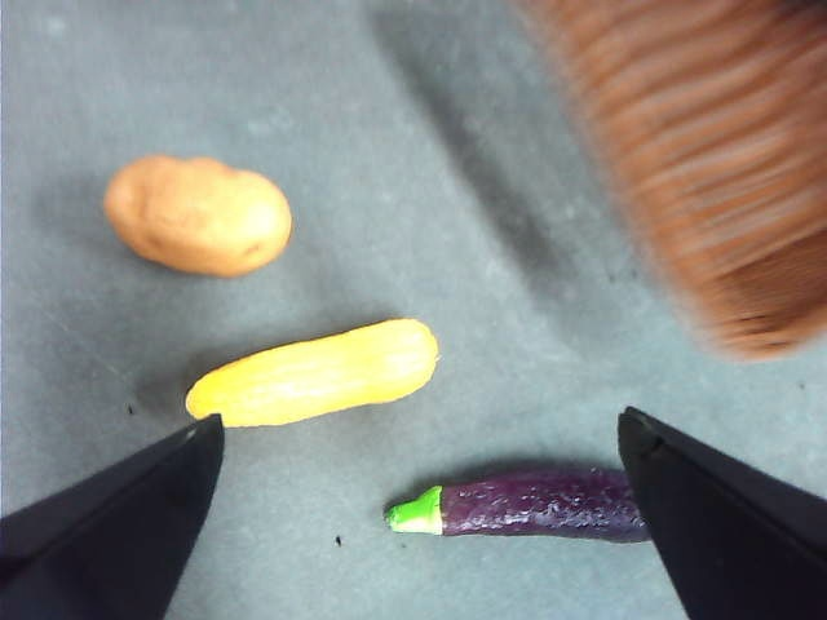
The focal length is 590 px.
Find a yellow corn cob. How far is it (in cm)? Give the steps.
Position in the image: (380, 362)
Edges: (188, 409), (437, 349)
Apparent size = √((437 − 188)² + (409 − 349)²) = 256 px
Actual size ≈ 13.2 cm
Distance from the camera = focal length × actual size / apparent size = 590 × 13.2 / 256 = 30.4 cm
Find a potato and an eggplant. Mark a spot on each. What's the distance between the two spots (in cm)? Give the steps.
Potato: pixel (197, 216), depth ≈ 29.7 cm
Eggplant: pixel (584, 503), depth ≈ 32.3 cm
Difference across the image ≈ 25.4 cm
Depth difference = 32.3 − 29.7 = 2.6 cm
Distance = √(difference across the image² + depth difference²) = √(25.4² + 2.6²) = 25.5 cm
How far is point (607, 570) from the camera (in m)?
0.35
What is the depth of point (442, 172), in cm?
43.8
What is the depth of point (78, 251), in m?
0.32
